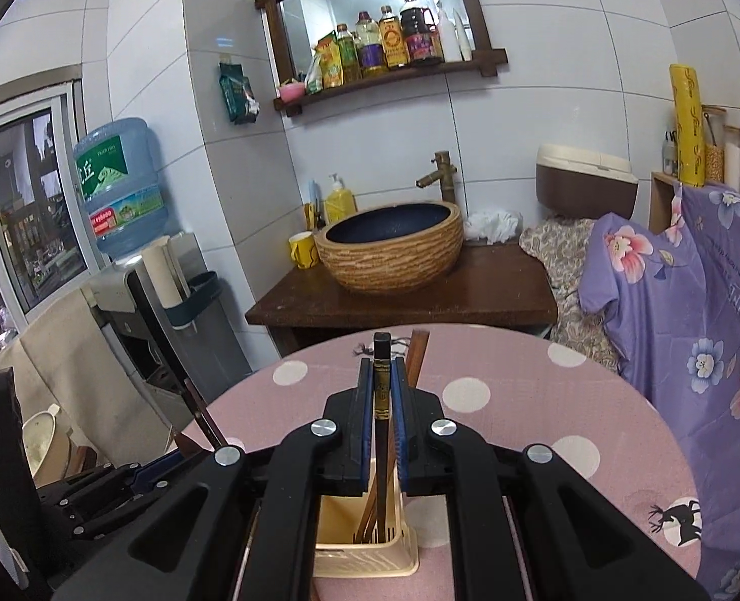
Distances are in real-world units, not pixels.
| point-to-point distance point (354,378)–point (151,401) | 940 millimetres |
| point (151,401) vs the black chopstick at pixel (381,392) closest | The black chopstick at pixel (381,392) |
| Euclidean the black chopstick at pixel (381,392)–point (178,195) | 942 millimetres |
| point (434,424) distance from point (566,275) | 696 millimetres |
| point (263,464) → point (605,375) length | 488 millimetres |
